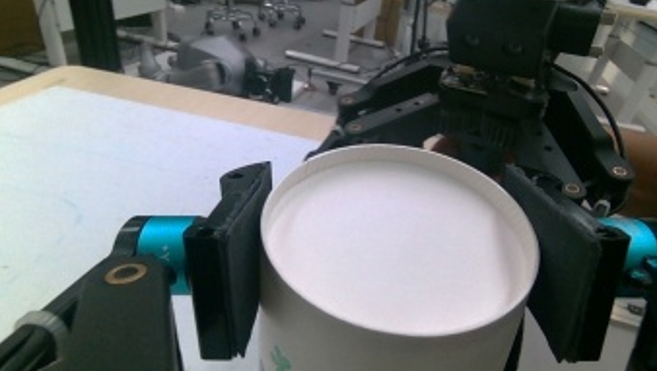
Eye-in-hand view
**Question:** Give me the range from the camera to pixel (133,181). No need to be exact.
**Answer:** ~38 centimeters

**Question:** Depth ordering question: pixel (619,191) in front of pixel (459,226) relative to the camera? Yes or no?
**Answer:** no

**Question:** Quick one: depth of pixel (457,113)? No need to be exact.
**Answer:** ~20 centimeters

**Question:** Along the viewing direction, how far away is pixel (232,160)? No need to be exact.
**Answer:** ~44 centimeters

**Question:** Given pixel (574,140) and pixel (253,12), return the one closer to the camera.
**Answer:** pixel (574,140)

